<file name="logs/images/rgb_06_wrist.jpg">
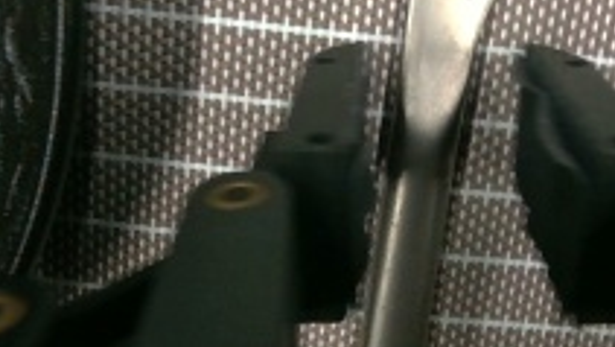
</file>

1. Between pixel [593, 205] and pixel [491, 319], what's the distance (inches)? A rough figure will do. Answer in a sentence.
The distance separating pixel [593, 205] and pixel [491, 319] is roughly 2 inches.
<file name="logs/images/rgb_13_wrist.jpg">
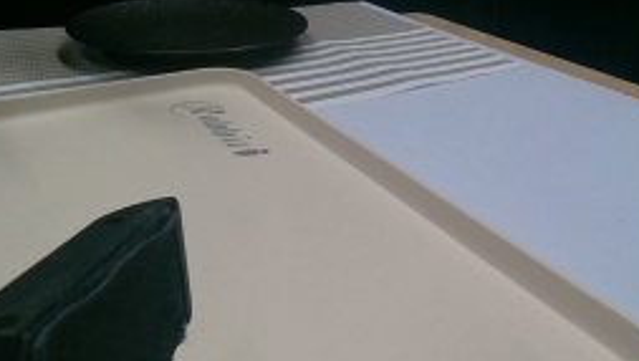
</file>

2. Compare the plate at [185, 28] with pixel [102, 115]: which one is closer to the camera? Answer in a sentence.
Checking the plate at [185, 28] against pixel [102, 115], the one with less depth is pixel [102, 115].
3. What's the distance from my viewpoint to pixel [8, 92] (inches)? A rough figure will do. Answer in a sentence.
Relative to the camera, pixel [8, 92] sits at a depth of 17 inches.
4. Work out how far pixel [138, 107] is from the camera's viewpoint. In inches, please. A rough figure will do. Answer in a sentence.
From where the picture was taken, pixel [138, 107] is about 15 inches away.
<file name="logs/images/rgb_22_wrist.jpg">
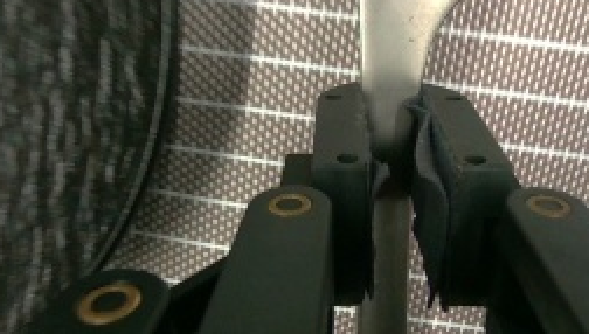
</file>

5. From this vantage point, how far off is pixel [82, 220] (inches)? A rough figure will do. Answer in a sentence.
The photo places pixel [82, 220] at a depth of 5 inches.
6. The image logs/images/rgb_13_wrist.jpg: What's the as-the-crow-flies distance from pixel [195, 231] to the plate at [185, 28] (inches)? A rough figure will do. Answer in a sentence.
A string stretched from pixel [195, 231] to the plate at [185, 28] would measure 14 inches.
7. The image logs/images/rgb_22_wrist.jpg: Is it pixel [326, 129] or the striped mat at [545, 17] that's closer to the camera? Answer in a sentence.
Pixel [326, 129] and the striped mat at [545, 17] differ in depth, and the closer of them is pixel [326, 129].
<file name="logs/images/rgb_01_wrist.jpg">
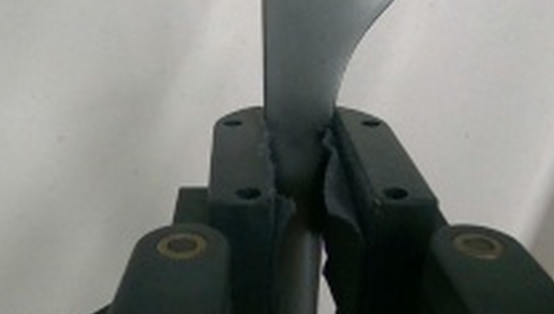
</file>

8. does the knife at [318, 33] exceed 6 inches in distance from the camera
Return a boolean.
false
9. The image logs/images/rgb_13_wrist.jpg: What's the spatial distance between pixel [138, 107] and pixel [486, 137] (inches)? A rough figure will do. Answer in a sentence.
The distance separating pixel [138, 107] and pixel [486, 137] is roughly 9 inches.
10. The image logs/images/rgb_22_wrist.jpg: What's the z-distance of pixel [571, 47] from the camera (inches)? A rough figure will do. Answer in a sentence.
The camera is separated from pixel [571, 47] by 5 inches.
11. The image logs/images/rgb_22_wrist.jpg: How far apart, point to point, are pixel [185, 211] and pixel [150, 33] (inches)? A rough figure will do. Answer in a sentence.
Pixel [185, 211] and pixel [150, 33] are 2 inches apart.
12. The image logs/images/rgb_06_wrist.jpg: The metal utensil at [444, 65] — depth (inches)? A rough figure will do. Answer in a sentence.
From the look of it, the metal utensil at [444, 65] is 4 inches from the camera.
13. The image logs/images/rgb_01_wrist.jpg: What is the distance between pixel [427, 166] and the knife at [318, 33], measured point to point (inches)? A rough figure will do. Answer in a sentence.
A string stretched from pixel [427, 166] to the knife at [318, 33] would measure 3 inches.
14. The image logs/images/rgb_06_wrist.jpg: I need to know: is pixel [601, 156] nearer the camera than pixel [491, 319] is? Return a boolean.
true
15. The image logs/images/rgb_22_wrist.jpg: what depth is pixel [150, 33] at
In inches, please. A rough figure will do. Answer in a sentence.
Pixel [150, 33] lies at roughly 4 inches from the camera.
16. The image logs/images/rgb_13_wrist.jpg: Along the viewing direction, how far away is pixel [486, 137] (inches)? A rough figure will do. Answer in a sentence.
The z-distance from the camera to pixel [486, 137] is 14 inches.
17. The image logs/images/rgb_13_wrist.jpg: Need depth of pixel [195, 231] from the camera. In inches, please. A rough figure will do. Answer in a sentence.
The estimated depth of pixel [195, 231] from the camera is 10 inches.
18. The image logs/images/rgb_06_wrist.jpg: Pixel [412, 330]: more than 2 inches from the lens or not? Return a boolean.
true
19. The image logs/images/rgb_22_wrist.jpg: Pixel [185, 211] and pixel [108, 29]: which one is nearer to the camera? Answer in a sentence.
Looking at pixel [185, 211] and pixel [108, 29], the camera sits closer to pixel [108, 29].
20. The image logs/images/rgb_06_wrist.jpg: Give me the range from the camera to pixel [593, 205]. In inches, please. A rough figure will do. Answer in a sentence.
The distance from the camera to pixel [593, 205] comes out to 3 inches.
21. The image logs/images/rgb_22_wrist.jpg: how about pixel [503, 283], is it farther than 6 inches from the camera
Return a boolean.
false
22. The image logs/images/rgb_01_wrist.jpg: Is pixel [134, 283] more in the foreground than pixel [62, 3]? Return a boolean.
true
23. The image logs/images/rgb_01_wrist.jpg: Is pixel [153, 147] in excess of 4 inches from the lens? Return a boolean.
true
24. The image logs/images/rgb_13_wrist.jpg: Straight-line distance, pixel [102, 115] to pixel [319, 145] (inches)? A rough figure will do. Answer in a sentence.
As the crow flies, pixel [102, 115] to pixel [319, 145] is 6 inches.
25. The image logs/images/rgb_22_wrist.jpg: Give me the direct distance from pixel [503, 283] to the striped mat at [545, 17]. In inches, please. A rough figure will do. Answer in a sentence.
The segment joining pixel [503, 283] and the striped mat at [545, 17] has a length of 3 inches.
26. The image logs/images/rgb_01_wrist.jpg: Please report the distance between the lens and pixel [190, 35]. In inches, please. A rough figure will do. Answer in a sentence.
The depth of pixel [190, 35] is 5 inches.
